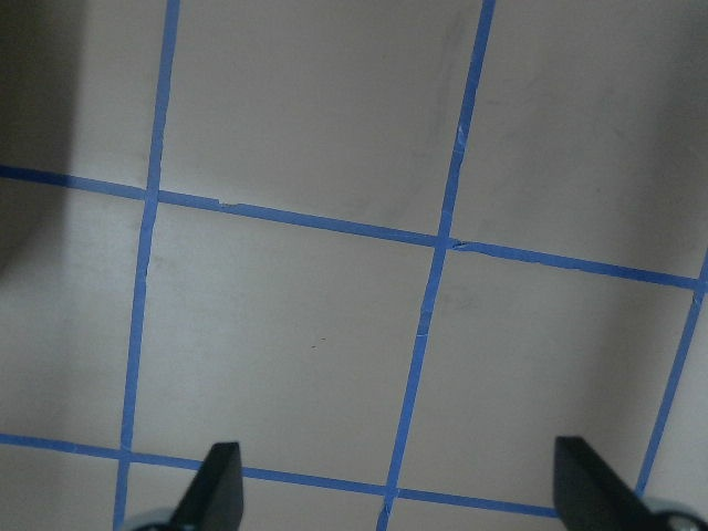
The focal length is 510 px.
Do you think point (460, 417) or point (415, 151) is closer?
point (415, 151)

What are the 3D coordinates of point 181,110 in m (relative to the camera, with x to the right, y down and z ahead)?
(-0.141, -0.126, 0.417)

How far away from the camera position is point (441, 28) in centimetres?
41.3

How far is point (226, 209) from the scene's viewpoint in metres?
0.43

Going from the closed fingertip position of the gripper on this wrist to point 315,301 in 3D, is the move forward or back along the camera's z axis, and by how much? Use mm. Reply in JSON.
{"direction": "forward", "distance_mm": 290}

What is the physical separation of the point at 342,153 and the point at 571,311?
24.7 centimetres

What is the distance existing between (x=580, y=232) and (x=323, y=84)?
253mm

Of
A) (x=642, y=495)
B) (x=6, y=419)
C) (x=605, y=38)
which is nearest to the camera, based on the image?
(x=605, y=38)

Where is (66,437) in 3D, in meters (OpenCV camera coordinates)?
(-0.262, 0.156, 0.464)

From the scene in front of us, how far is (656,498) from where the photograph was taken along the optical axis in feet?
1.64

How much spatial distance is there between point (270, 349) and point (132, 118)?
0.22m

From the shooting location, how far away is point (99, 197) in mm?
426

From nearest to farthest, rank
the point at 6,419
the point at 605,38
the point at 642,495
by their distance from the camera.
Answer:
1. the point at 605,38
2. the point at 6,419
3. the point at 642,495

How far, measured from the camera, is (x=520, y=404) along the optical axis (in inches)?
18.72

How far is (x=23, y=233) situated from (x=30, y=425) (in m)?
0.17

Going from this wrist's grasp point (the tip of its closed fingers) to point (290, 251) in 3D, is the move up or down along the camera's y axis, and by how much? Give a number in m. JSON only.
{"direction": "up", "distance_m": 0.070}

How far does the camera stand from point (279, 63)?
0.41 meters

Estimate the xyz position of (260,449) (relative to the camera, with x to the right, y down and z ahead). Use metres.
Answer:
(-0.088, 0.170, 0.474)

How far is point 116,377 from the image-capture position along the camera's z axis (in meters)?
0.46

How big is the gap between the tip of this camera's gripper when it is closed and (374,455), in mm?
340

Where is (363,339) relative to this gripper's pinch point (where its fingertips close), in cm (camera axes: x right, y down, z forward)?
(-0.5, 0.8, 29.8)

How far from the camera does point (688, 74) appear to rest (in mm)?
428

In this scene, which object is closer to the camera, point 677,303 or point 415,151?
point 415,151

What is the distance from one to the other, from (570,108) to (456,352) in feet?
0.75

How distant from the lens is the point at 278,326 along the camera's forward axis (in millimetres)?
453

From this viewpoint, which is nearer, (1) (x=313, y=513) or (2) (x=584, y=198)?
(2) (x=584, y=198)

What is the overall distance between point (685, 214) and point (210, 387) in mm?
446
